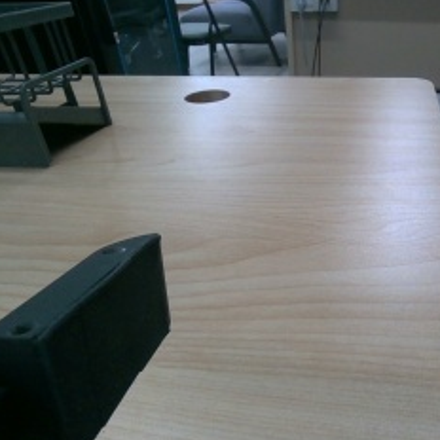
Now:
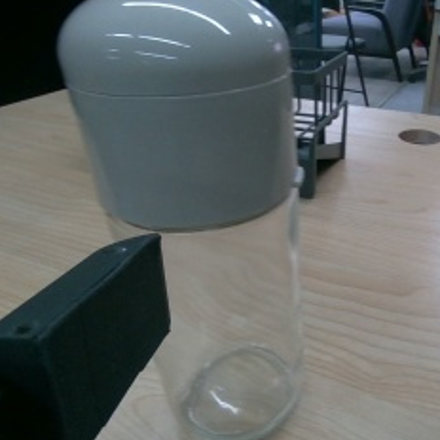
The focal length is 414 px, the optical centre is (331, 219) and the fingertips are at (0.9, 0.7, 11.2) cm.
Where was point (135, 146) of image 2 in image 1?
out of view
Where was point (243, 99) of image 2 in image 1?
out of view
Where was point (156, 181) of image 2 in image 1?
out of view
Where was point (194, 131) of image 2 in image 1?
out of view
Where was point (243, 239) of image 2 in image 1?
out of view
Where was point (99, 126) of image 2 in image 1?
out of view
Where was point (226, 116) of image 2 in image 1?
out of view
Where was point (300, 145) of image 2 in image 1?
[15, 109]
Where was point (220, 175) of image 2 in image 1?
out of view
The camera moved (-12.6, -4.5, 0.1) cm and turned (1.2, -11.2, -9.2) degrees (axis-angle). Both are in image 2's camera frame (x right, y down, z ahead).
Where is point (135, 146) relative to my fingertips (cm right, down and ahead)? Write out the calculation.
Same point in image 1: out of view, so can't triangulate
Estimated depth ≈ 12.0 cm
Right of the camera = (x - centre x) · depth / focal length = (135 - 331) · 12.0 / 414 = -5.7 cm
Down from the camera = (y - centre y) · depth / focal length = (146 - 219) · 12.0 / 414 = -2.1 cm
From the fingertips = (right, down, depth) - fingertips = (-5.7, -2.1, 12.0) - (0.9, 0.7, 11.2) = (-6.6, -2.8, 0.8) cm
Between the fingers? no
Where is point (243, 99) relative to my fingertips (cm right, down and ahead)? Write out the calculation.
Same point in image 1: out of view, so can't triangulate
Estimated depth ≈ 12.3 cm
Right of the camera = (x - centre x) · depth / focal length = (243 - 331) · 12.3 / 414 = -2.6 cm
Down from the camera = (y - centre y) · depth / focal length = (99 - 219) · 12.3 / 414 = -3.6 cm
From the fingertips = (right, down, depth) - fingertips = (-2.6, -3.6, 12.3) - (0.9, 0.7, 11.2) = (-3.5, -4.3, 1.1) cm
Between the fingers? no
